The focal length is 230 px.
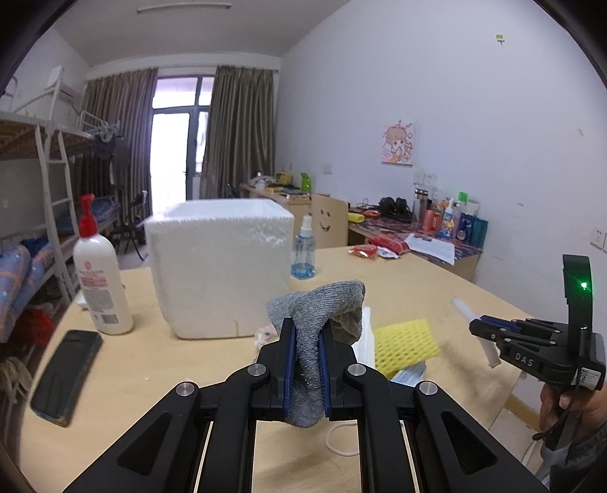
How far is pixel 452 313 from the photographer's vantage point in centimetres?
39.1

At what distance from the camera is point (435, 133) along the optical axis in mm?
1104

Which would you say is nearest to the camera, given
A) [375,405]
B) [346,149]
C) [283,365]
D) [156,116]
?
[375,405]

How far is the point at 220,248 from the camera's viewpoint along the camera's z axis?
24.9 cm

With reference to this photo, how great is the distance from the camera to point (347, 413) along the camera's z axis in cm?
6.5

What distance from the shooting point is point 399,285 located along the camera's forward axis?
498 mm

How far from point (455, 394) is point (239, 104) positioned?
13.147 feet

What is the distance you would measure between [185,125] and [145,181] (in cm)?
107.3

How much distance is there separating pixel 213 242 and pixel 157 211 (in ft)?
12.527

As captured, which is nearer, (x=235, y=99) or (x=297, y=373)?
(x=297, y=373)

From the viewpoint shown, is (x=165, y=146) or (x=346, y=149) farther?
(x=165, y=146)

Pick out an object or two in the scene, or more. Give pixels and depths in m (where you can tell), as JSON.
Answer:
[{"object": "grey sock", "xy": [317, 303], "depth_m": 0.108}, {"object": "black phone", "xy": [66, 376]}, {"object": "open white foam box", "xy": [220, 266], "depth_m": 0.256}, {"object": "blue spray bottle", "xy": [304, 250], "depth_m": 0.474}, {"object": "red pump", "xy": [101, 281]}]

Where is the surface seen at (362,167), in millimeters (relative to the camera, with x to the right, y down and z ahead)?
(466, -792, 1764)

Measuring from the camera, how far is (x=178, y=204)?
12.90 inches

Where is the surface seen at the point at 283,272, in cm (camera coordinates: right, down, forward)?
(-2.6, 1.0, 28.6)

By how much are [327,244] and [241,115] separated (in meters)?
3.064

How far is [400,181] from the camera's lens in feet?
4.732

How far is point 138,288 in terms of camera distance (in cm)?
38.2
